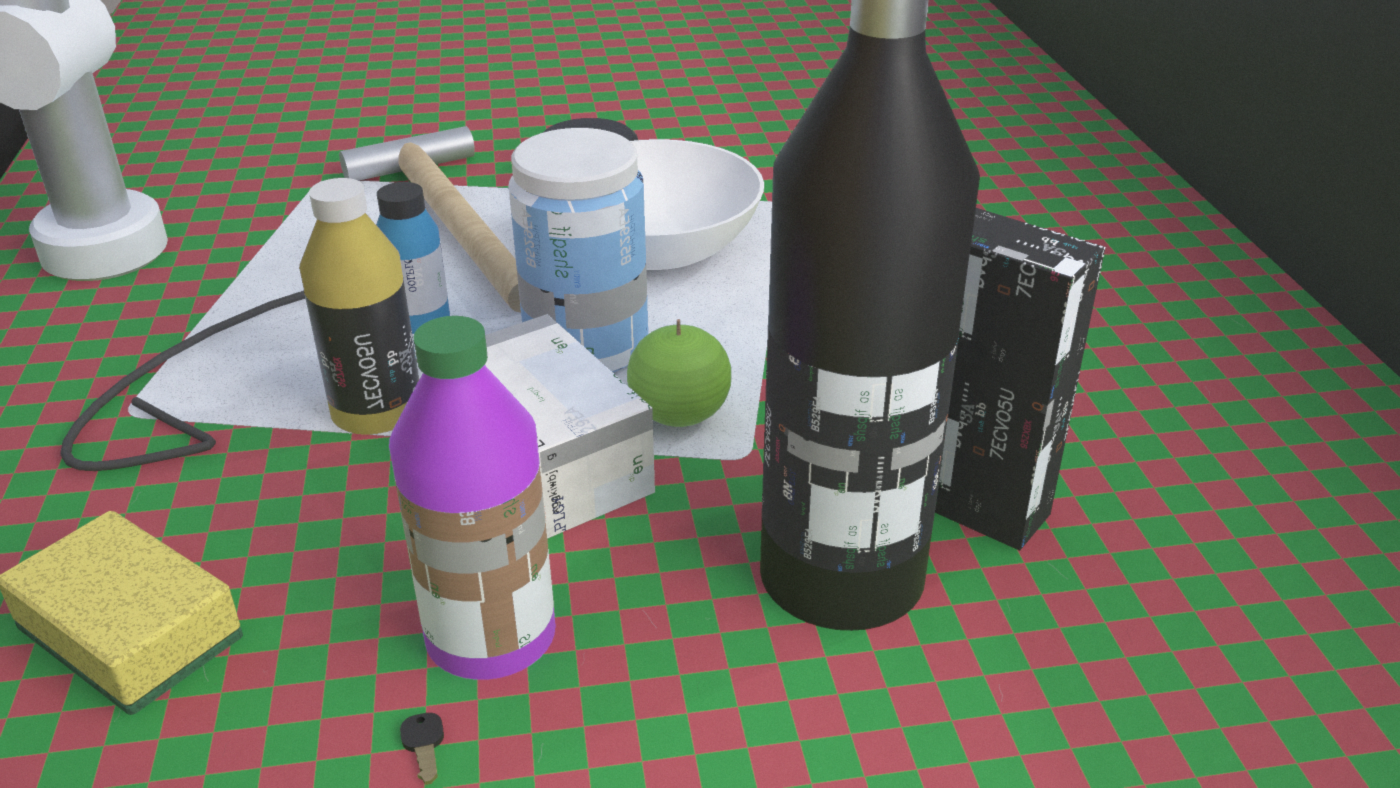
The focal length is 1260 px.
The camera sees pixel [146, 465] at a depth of 75.0 centimetres.
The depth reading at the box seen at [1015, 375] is 63.3 centimetres.
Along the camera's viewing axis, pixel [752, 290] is 91.4 centimetres out.
